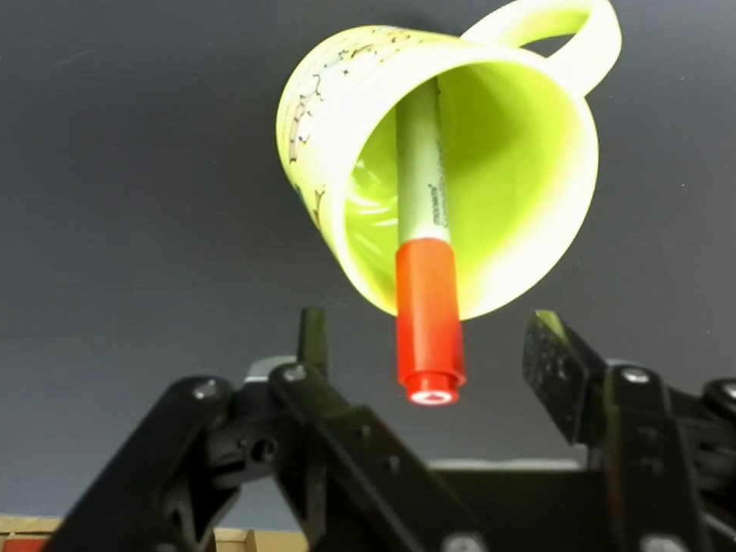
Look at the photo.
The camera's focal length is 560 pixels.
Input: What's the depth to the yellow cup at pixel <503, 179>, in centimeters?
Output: 20.9 centimeters from the camera.
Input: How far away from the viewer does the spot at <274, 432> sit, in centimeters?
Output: The camera is 11.5 centimeters from the spot at <274, 432>.
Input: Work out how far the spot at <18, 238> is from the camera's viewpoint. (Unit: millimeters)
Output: Looks like 222 millimeters.
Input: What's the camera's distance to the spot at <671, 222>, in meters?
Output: Around 0.337 meters.
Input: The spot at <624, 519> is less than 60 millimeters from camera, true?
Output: No
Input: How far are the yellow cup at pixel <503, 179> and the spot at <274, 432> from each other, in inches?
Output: Around 5.3 inches.
